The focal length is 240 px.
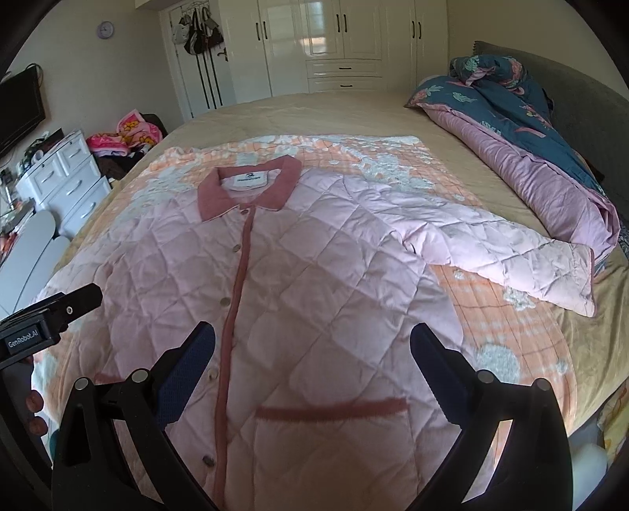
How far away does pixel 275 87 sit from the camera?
6.696 ft

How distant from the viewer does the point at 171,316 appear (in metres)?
0.275

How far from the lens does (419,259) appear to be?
0.299 metres

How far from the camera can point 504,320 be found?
243mm

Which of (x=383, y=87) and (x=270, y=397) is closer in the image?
(x=270, y=397)

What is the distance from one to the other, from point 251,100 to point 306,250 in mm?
2539

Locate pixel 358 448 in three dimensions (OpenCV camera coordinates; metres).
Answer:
(0.039, 0.164, 0.159)

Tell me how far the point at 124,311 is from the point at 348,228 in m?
0.369

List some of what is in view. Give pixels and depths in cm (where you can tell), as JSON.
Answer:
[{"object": "pink quilted jacket", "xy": [314, 298], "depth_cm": 28.4}, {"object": "black plate", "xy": [23, 341]}]

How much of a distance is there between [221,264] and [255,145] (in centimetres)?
48.5

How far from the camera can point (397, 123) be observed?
0.822 meters

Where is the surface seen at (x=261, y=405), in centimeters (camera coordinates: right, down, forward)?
(-5.0, 14.1, 19.8)

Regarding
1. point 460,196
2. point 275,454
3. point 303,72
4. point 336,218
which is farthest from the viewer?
point 303,72

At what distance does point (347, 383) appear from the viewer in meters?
0.206

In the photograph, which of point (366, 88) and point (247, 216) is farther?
point (366, 88)

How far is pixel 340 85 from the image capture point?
79.91 inches

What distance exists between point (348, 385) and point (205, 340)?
0.159 metres

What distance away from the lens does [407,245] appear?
1.051ft
